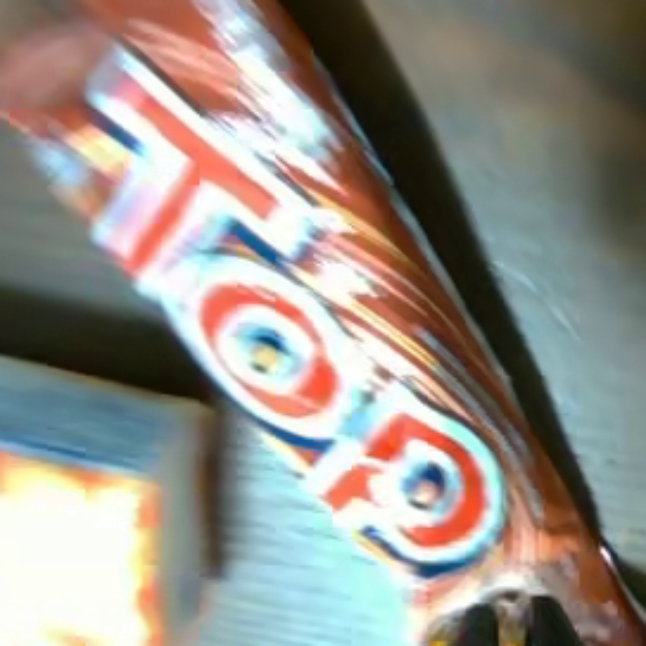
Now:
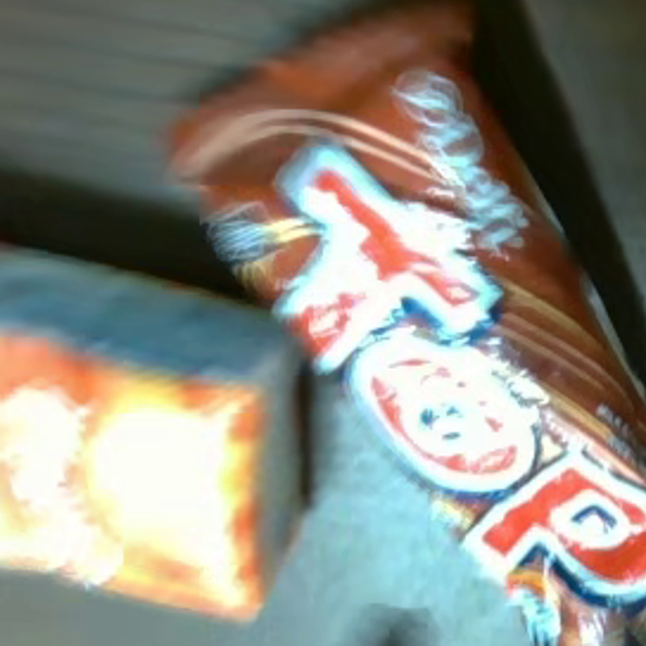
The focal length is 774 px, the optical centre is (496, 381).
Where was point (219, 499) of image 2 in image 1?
[122, 581]
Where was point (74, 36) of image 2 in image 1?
out of view
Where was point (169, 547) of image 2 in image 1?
[71, 621]
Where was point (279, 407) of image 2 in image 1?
[181, 488]
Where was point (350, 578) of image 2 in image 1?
[265, 642]
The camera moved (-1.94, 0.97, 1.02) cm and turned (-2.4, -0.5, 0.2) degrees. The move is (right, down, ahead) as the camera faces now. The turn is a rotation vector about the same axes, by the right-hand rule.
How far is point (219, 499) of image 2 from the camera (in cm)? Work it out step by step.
Match in image 1: (122, 581)
Lens distortion: small
With the camera's turn undone = (122, 581) rotated by (2.4, 0.5, -0.2) degrees = (135, 547)
Shift in x = 135 - 219 = -84 px
Pixels from centre = 135 - 496 = -361 px
Depth = (focal length × move right - pixels from centre × move ahead) / shift = (774 × (-1.94) - (-361) × 1.02) / (-84) = (-1501.56 - (-368.22)) / (-84) = -1133.34 / (-84) = 13.5 cm
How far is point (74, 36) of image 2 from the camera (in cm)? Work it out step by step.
Match in image 1: out of view, so can't triangulate
Estimated depth ≈ 11.9 cm
